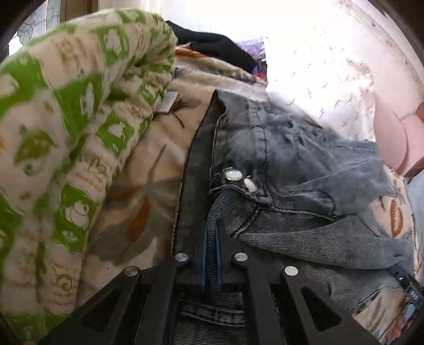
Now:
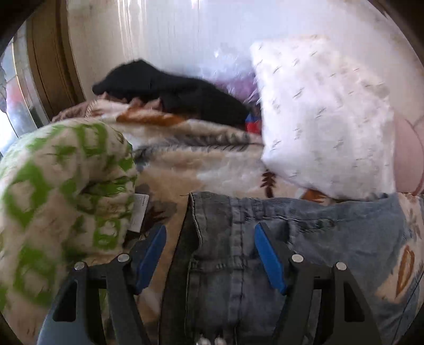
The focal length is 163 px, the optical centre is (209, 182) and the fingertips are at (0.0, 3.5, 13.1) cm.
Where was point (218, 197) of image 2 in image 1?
[236, 96]
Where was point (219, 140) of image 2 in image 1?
[233, 75]
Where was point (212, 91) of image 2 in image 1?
[232, 44]
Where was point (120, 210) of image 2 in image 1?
[160, 86]
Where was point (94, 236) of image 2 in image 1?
[140, 87]
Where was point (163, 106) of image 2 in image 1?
[192, 47]
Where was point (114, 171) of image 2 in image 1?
[163, 59]
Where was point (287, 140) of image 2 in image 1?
[286, 78]
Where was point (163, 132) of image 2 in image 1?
[190, 63]
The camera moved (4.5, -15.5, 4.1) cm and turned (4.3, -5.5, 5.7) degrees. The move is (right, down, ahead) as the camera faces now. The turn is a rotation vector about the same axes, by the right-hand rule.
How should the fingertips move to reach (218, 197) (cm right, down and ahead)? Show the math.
Match in image 1: (236, 96)
Lens distortion: too large to triangulate
Depth by eye ≈ 21.7 cm
Right of the camera = (x - centre x) * depth / focal length = (218 - 209) * 21.7 / 163 = 1.2 cm
Down from the camera = (y - centre y) * depth / focal length = (197 - 182) * 21.7 / 163 = 2.0 cm
Offset = (right, down, depth) - fingertips = (1.2, 2.0, 21.7) - (0.0, 3.5, 13.1) = (1.2, -1.5, 8.6) cm
Would closing now pinch that exact spot? no
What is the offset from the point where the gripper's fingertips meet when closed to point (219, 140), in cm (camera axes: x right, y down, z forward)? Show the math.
Match in image 1: (233, 75)
Lens distortion: too large to triangulate
Depth by eye ≈ 28.7 cm
Right of the camera ≈ 1.8 cm
Down from the camera ≈ -7.6 cm
Offset = (right, down, depth) - fingertips = (1.8, -7.6, 28.7) - (0.0, 3.5, 13.1) = (1.8, -11.1, 15.6) cm
Would closing now pinch that exact spot? no
